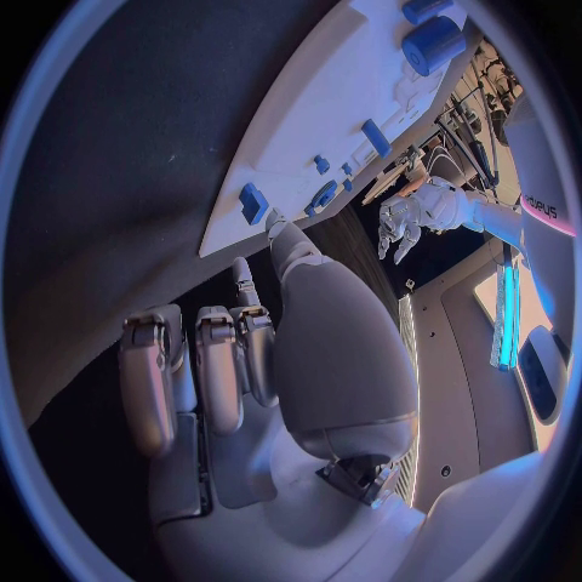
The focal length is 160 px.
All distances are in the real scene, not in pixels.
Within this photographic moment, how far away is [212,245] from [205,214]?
2.03 inches

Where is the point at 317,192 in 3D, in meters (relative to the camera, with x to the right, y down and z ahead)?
(0.057, -0.147, 0.280)

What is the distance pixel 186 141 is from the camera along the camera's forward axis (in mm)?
66

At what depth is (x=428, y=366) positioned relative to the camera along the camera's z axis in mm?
1190

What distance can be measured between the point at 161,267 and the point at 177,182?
0.285 feet

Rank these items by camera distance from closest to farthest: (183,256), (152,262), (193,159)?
(193,159), (152,262), (183,256)

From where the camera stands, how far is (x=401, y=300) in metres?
2.382

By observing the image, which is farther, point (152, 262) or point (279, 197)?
point (279, 197)

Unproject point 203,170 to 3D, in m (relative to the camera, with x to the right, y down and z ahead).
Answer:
(-0.058, -0.067, 0.093)

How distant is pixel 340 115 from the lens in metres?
0.101

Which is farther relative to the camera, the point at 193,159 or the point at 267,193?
the point at 267,193

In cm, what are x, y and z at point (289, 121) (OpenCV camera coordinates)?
(0.2, -8.6, 8.2)

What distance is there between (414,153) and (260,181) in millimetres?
1619

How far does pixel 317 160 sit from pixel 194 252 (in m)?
0.156

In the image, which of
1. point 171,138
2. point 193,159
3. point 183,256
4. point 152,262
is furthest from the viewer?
point 183,256

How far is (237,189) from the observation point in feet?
0.425

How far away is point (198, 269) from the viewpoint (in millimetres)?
212

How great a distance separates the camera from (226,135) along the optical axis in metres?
0.082

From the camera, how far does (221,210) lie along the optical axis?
0.454ft

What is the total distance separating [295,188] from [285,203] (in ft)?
0.080

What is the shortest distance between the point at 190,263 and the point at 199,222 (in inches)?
2.54

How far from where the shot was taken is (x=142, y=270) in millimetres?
116

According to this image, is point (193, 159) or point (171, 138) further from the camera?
point (193, 159)
